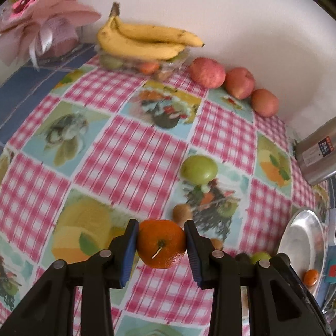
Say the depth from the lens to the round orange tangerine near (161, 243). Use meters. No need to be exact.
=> about 0.09 meters
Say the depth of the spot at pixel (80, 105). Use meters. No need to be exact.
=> about 0.23 meters
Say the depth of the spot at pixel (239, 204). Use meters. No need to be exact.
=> about 0.22 meters
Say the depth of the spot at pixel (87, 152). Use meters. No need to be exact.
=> about 0.20 meters
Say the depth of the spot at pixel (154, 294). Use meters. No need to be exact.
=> about 0.15 meters
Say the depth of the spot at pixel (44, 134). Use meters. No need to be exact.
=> about 0.19 meters
